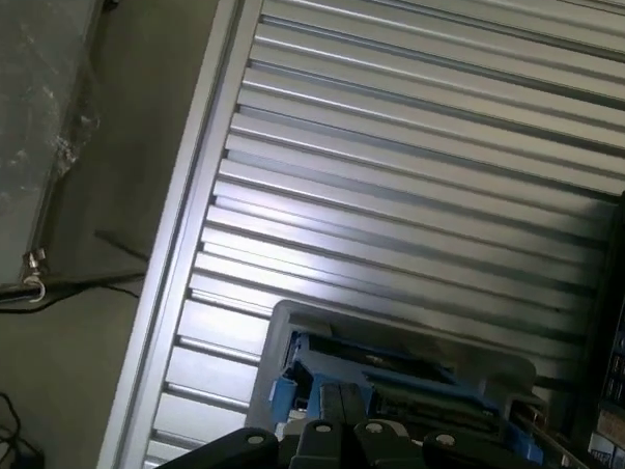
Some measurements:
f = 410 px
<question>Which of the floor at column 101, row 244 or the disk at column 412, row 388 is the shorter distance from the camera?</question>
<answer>The disk.</answer>
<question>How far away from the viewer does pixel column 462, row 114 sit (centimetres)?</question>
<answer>Approximately 34.0 cm.</answer>
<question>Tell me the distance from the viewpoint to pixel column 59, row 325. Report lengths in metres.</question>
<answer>Approximately 1.171 m.</answer>
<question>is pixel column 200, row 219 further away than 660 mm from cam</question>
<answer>No.</answer>
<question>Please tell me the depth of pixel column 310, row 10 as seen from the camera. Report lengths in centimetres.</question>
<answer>Approximately 34.9 cm.</answer>
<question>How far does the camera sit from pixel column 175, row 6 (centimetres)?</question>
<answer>Approximately 121.5 cm.</answer>
